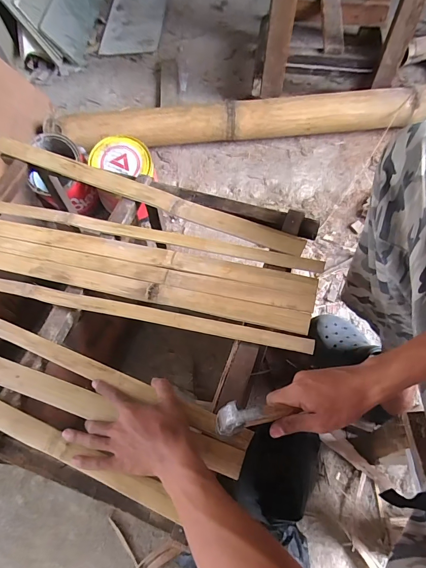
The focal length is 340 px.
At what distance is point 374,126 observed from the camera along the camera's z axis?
1.079 meters

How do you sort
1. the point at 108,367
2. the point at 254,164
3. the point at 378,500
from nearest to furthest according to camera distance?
the point at 108,367
the point at 378,500
the point at 254,164

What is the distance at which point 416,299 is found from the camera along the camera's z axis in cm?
43.7

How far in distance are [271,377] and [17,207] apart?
0.590m

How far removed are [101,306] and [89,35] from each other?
1.308 metres

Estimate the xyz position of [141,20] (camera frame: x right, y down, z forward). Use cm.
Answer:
(-26.4, -93.9, 148.9)

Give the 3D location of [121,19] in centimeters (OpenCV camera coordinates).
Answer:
(-33.3, -91.5, 145.0)

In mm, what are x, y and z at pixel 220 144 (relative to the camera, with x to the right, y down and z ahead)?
(23, -382, 1099)

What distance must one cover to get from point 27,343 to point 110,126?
722 mm

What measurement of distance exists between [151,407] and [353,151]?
98.1 cm

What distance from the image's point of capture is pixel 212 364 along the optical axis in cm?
75.8

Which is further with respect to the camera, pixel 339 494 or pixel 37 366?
pixel 339 494

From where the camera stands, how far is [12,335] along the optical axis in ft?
1.708

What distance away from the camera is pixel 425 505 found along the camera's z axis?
357mm

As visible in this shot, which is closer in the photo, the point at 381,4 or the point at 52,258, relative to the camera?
the point at 52,258

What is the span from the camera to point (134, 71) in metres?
1.340

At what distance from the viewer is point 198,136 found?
1060mm

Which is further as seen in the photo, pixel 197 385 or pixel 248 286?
pixel 197 385

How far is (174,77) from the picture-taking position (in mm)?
1301

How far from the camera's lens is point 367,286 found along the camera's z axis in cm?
61.1

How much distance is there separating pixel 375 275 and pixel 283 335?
0.198 meters

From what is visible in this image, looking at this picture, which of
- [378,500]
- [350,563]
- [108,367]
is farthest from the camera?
[378,500]

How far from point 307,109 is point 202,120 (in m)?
0.286
